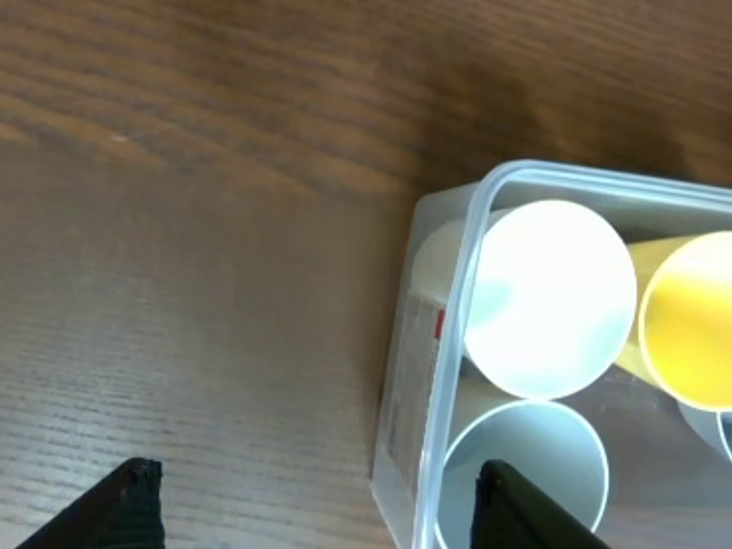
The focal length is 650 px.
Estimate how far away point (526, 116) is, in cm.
33.8
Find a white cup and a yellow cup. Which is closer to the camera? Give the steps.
White cup: at (555, 287), depth: about 26.2 cm
Yellow cup: at (721, 333), depth: about 29.0 cm
Compare the depths: 26.2 < 29.0
Closer to the camera: white cup
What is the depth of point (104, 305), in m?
0.31
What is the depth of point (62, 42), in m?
0.29
